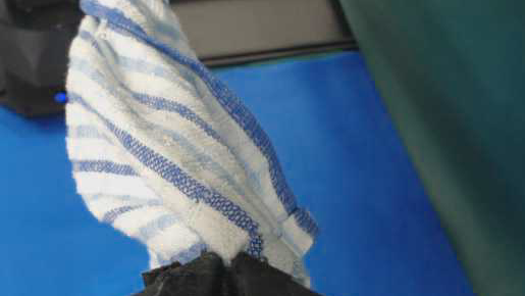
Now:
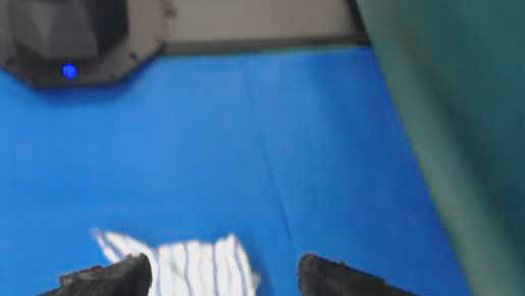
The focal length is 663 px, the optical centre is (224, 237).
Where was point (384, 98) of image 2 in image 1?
[376, 102]
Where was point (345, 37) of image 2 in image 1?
[333, 44]
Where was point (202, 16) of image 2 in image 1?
[189, 34]
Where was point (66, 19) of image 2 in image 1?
[53, 48]
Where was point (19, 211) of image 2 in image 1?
[18, 241]
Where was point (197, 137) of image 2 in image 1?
hidden
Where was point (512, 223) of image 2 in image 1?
[509, 219]
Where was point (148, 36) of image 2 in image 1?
hidden
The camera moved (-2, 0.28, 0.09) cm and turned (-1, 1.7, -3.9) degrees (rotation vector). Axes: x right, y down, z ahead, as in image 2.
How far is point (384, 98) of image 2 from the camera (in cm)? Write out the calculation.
Match in image 1: (376, 102)
Lens distortion: small
Corrected for the turn = (376, 102) rotated by (1, -1.7, 3.9) degrees = (365, 101)
Shift in x = 365 − 384 = -19 px
Pixels from centre = 365 − 224 = 141 px
Depth = (focal length × move right − pixels from centre × move ahead) ÷ shift = (663 × (-2) − 141 × 0.09) ÷ (-19) = (-1326 − 12.69) ÷ (-19) = -1338.69 ÷ (-19) = 70.5 cm
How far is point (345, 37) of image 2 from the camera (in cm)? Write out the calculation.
Match in image 1: (333, 44)
Lens distortion: small
Corrected for the turn = (333, 44) rotated by (1, -1.7, 3.9) degrees = (327, 40)
Shift in x = 327 − 345 = -18 px
Pixels from centre = 327 − 224 = 103 px
Depth = (focal length × move right − pixels from centre × move ahead) ÷ shift = (663 × (-2) − 103 × 0.09) ÷ (-18) = (-1326 − 9.27) ÷ (-18) = -1335.27 ÷ (-18) = 74.2 cm
